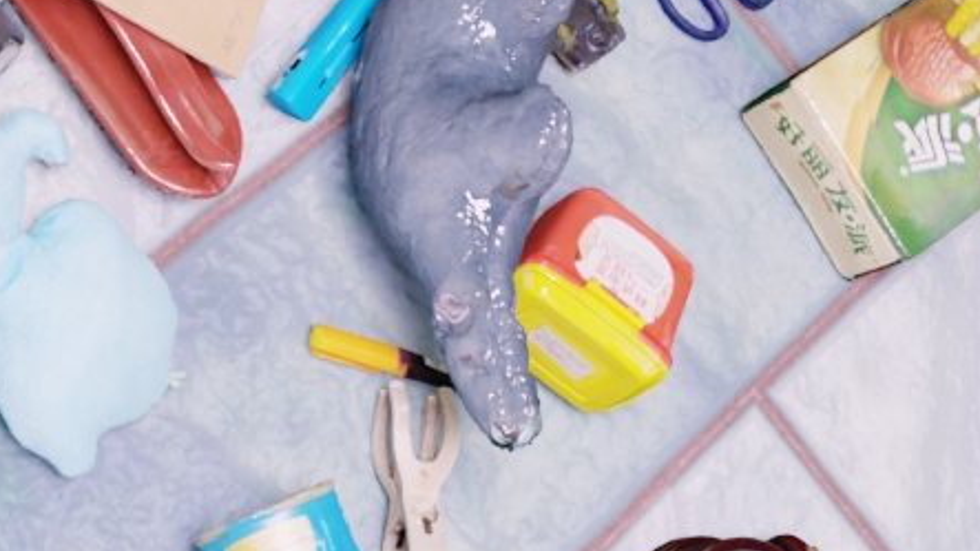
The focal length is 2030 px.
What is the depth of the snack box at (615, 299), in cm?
101.0
